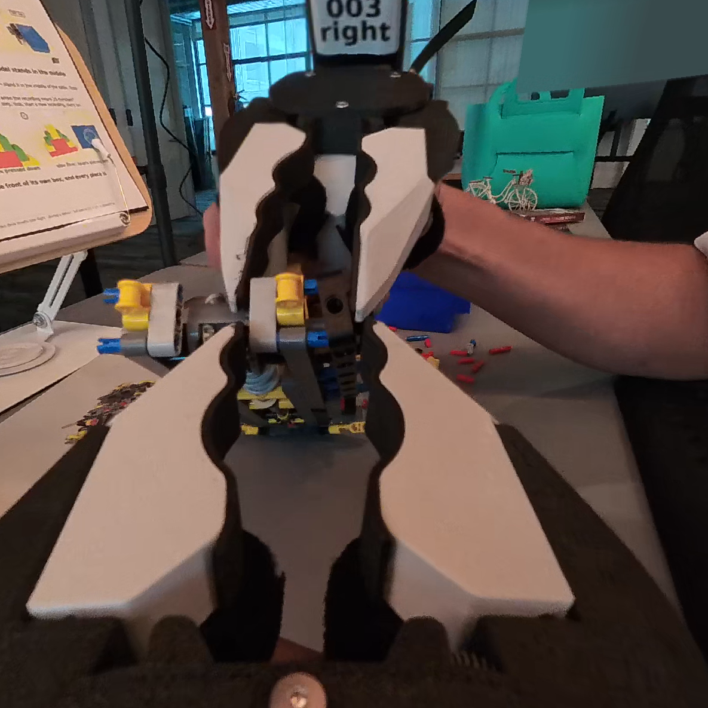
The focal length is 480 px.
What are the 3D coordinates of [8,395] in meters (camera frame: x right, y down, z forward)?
(-0.319, 0.039, 0.409)

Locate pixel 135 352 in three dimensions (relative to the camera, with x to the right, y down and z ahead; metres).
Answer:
(-0.067, 0.000, 0.138)

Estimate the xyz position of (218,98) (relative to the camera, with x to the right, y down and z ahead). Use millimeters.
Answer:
(-1250, -2252, 4271)

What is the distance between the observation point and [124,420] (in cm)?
8.9

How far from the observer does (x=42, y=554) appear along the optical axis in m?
0.06

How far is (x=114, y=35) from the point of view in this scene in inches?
183.48

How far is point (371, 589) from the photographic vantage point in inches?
9.16

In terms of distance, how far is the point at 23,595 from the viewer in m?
0.06

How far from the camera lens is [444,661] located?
0.187 feet

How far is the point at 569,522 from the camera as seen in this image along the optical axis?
7.7 cm

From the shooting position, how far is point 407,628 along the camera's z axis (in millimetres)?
60

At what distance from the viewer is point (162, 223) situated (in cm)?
83.7
